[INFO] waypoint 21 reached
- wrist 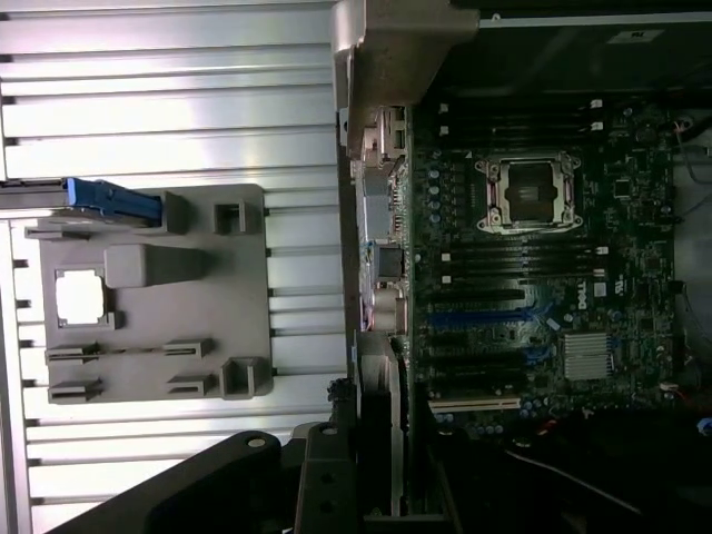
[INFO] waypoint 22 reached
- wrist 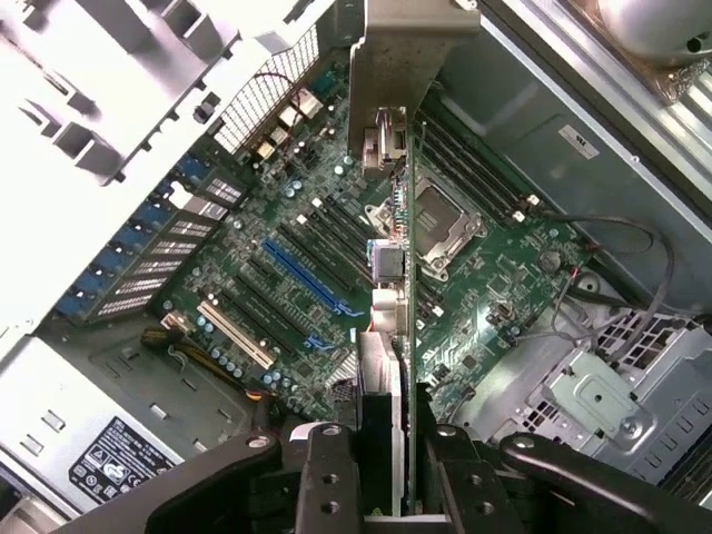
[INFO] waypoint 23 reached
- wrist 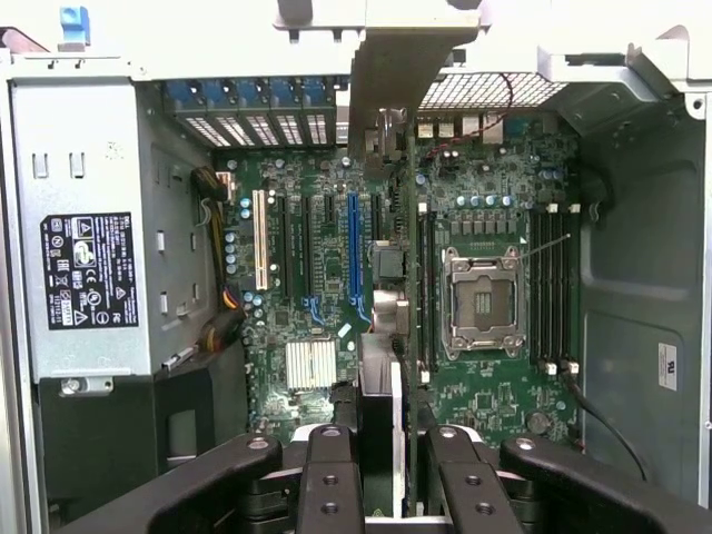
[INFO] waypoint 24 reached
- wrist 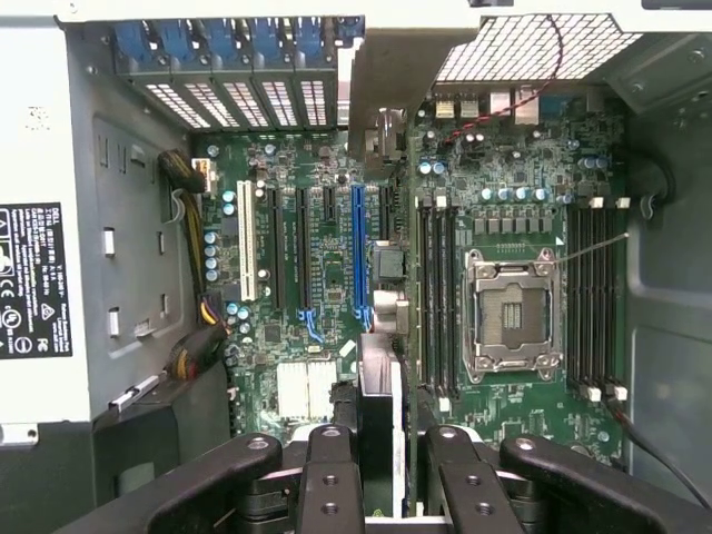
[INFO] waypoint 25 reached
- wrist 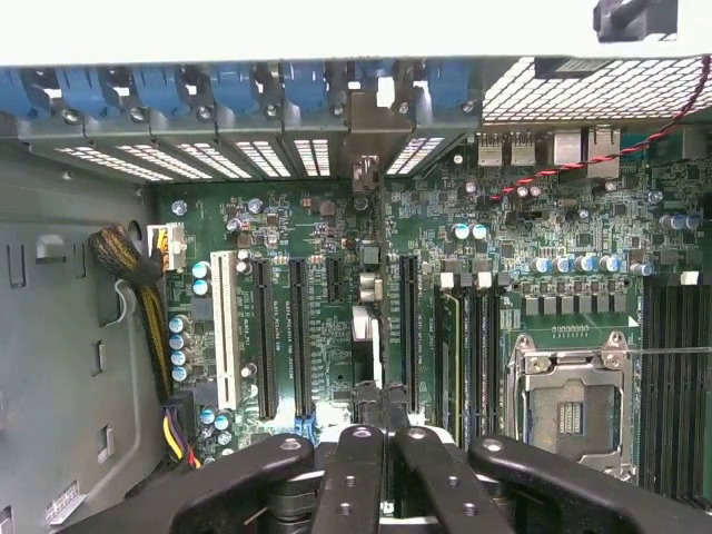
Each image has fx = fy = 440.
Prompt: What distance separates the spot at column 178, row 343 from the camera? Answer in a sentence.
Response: It's roughly 23.8 centimetres from the lens.

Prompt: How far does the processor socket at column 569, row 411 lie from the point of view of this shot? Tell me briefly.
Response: 25.5 centimetres from the camera.

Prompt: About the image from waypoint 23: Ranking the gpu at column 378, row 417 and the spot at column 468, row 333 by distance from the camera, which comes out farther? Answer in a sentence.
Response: The spot at column 468, row 333, it's more distant.

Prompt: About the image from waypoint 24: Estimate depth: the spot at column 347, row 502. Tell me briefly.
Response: Maybe 7.6 centimetres.

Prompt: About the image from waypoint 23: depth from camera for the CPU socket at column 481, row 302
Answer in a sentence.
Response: The CPU socket at column 481, row 302 sits about 39.7 centimetres away.

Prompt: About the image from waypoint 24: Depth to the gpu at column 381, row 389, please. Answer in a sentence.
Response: I'd say 11.9 centimetres.

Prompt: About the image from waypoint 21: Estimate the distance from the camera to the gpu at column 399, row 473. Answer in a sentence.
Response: It's 11.7 centimetres away.

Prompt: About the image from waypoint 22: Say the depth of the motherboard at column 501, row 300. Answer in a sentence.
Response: It's about 41.9 centimetres away.

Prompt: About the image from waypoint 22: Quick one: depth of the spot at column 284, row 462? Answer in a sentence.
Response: Its depth is about 10.3 centimetres.

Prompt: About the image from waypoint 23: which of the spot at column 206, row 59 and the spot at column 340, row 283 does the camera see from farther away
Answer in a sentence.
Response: It would be the spot at column 340, row 283.

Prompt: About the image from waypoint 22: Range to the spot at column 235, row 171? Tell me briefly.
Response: Somewhere near 38.3 centimetres.

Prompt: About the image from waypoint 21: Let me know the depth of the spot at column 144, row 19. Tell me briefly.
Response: About 42.4 centimetres from the camera.

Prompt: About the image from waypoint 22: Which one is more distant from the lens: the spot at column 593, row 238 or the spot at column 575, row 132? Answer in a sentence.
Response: The spot at column 593, row 238 is further away.

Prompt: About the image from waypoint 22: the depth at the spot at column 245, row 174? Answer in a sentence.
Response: It's about 39.9 centimetres away.

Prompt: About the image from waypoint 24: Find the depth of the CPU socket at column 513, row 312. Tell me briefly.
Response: Somewhere near 33.3 centimetres.

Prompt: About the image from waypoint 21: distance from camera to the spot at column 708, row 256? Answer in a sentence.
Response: It's 43.4 centimetres away.

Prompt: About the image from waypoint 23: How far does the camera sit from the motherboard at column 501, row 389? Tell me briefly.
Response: 40.4 centimetres from the camera.

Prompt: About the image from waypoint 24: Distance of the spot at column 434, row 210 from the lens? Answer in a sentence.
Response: The camera is 32.3 centimetres from the spot at column 434, row 210.

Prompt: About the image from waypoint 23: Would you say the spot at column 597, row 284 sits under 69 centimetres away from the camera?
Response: Yes

